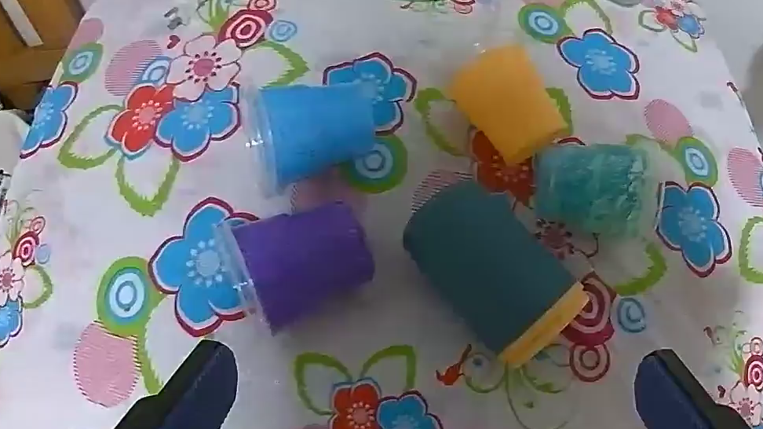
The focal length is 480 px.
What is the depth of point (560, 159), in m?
0.309
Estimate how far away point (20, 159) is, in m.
0.315
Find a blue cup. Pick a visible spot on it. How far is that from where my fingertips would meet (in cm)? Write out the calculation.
Where the fingertips would meet: pixel (431, 332), depth ~ 13.1 cm
Blue cup: pixel (315, 135), depth ~ 29.7 cm
Ahead = object depth - fingertip depth = 29.7 - 13.1 = 16.6 cm
Right of the fingertips ~ -7.4 cm
Down from the fingertips ~ -8.0 cm
Total distance = sqrt(ahead**2 + right**2 + down**2) = sqrt(16.6**2 + (-7.4)**2 + (-8.0)**2) = 19.9 cm
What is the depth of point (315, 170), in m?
0.315
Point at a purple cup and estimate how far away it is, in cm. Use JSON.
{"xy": [303, 265], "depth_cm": 25.7}
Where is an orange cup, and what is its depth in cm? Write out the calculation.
Pixel: (507, 104)
Edge pixels: (476, 56), (538, 150)
Size in pixels = sqrt((538 - 476)**2 + (150 - 56)**2) = 113 px
Actual size ~ 7.9 cm
Distance = focal length * actual size / size in pixels = 480 * 7.9 / 113 = 33.6 cm
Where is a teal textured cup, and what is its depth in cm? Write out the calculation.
Pixel: (593, 190)
Edge pixels: (593, 234), (594, 143)
Size in pixels = sqrt((594 - 593)**2 + (234 - 143)**2) = 91 px
Actual size ~ 6.1 cm
Distance = focal length * actual size / size in pixels = 480 * 6.1 / 91 = 32.2 cm
